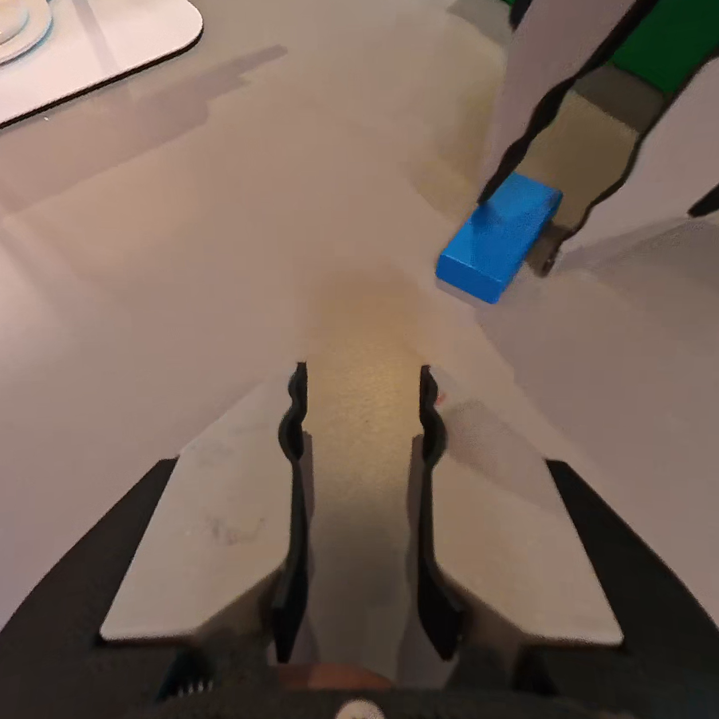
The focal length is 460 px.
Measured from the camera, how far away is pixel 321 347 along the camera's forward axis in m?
0.192

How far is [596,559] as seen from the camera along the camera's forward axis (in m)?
0.070

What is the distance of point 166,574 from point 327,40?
1.057 feet

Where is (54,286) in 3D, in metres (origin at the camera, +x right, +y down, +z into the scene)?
(-0.133, -0.030, 0.209)

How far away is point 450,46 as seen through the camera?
0.298 meters

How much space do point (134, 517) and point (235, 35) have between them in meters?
0.319

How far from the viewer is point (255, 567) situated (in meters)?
0.069

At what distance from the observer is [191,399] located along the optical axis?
0.181 meters

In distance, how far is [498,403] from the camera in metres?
0.178

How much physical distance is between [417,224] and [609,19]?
0.343 feet

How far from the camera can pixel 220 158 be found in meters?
0.250

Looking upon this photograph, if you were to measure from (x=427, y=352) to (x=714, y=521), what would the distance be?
119 mm

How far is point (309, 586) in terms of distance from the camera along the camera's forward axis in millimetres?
145

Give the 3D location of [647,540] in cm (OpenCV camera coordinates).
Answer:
(9.9, 6.4, 15.1)

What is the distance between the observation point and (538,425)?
6.83 inches

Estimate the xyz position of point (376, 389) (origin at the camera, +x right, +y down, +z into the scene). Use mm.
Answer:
(7, 14, 182)

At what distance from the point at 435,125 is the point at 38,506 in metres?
0.255
